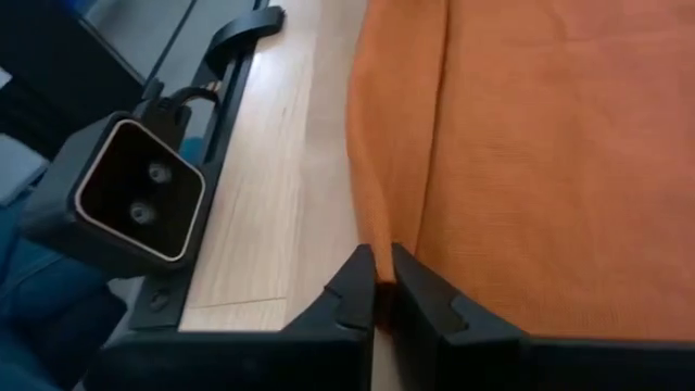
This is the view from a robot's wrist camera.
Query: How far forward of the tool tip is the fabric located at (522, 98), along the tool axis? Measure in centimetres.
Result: 5 centimeters.
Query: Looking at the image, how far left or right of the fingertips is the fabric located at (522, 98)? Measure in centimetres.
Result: Right 6 centimeters.
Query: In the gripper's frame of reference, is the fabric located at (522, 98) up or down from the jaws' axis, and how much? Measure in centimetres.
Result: Up 4 centimeters.
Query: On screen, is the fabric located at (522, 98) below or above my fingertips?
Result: Above.
